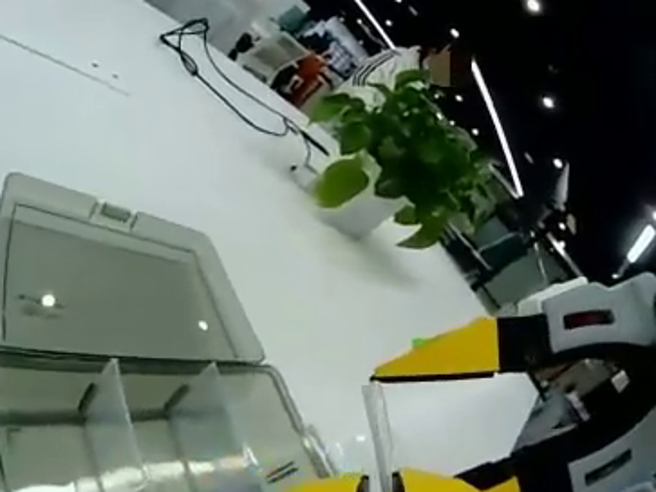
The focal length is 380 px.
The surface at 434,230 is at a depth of 628mm.
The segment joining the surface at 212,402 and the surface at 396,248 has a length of 811mm.
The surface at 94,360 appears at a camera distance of 133mm.
